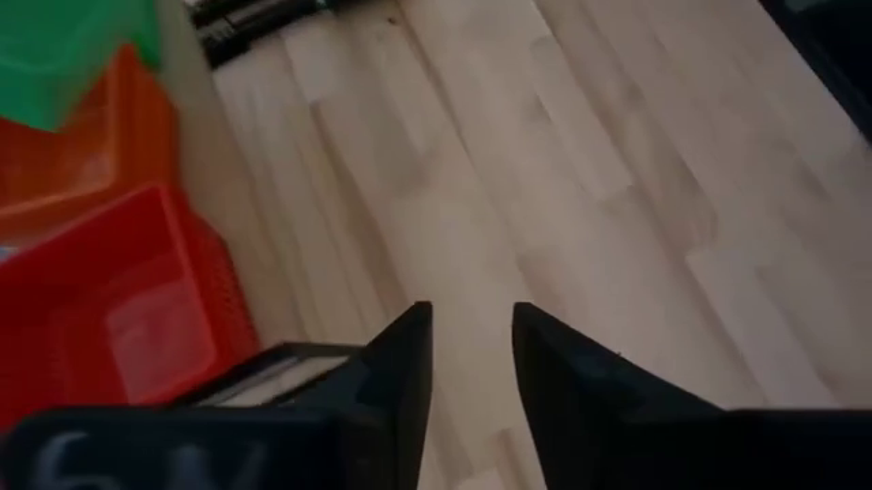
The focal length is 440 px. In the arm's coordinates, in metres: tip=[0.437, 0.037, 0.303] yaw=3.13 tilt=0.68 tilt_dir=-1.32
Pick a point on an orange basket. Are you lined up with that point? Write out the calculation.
Orange basket: at (71, 169)
Spot straight below the gripper: (522, 370)
Offset right in the picture ≈ -0.329 m
Offset up in the picture ≈ 0.147 m
Picture right, in the arm's axes = (cos(yaw), sin(yaw)) = (cos(3.13), sin(3.13)) = (-1.000, 0.012)
Picture up, in the arm's axes = (-sin(yaw), cos(yaw)) = (-0.012, -1.000)
Move = offset right × picture right + offset up × picture up = -0.329 × (-1.000, 0.012) + 0.147 × (-0.012, -1.000) = (0.327, -0.151) m
Target = tip + move = (0.437, 0.037) + (0.327, -0.151) = (0.764, -0.114) m
Distance to move = √(0.327² + (-0.151)²) = 0.360 m
Lined up (within 0.02 m)? 0.360 ≥ 0.02, so no
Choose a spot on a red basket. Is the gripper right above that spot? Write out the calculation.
Red basket: at (126, 324)
Spot straight below the gripper: (522, 370)
Offset right in the picture ≈ -0.253 m
Offset up in the picture ≈ 0.026 m
Picture right, in the arm's axes = (cos(yaw), sin(yaw)) = (cos(3.13), sin(3.13)) = (-1.000, 0.012)
Picture up, in the arm's axes = (-sin(yaw), cos(yaw)) = (-0.012, -1.000)
Move = offset right × picture right + offset up × picture up = -0.253 × (-1.000, 0.012) + 0.026 × (-0.012, -1.000) = (0.253, -0.029) m
Target = tip + move = (0.437, 0.037) + (0.253, -0.029) = (0.690, 0.008) m
Distance to move = √(0.253² + (-0.029)²) = 0.255 m
Lined up (within 0.02 m)? 0.255 ≥ 0.02, so no
